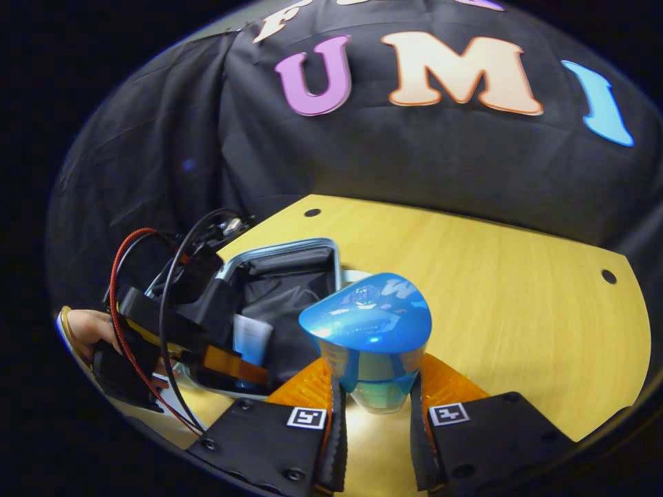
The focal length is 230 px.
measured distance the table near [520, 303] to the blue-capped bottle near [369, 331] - 14.4in
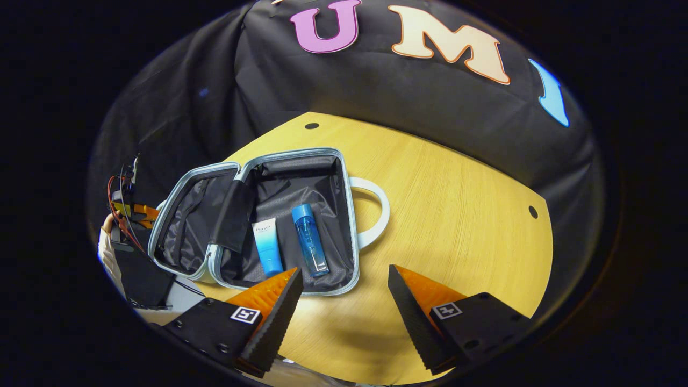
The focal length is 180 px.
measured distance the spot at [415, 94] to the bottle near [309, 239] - 20.8in
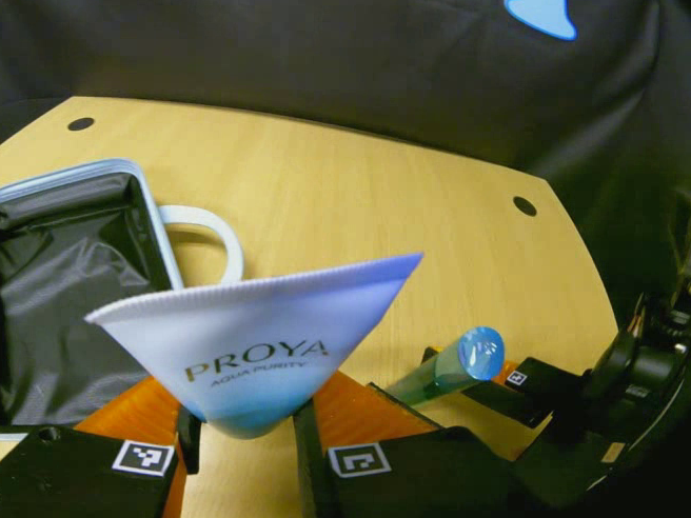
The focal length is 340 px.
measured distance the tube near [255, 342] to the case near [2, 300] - 13.5in
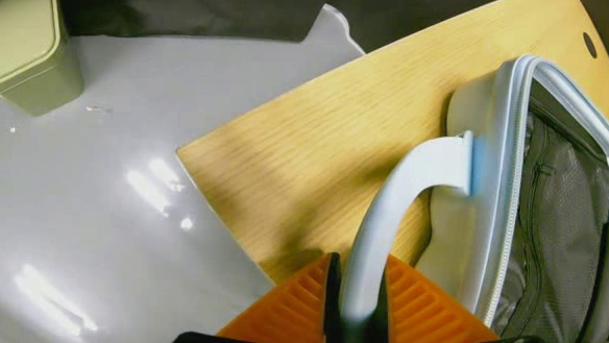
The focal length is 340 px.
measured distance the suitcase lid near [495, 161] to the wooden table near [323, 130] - 3.4in
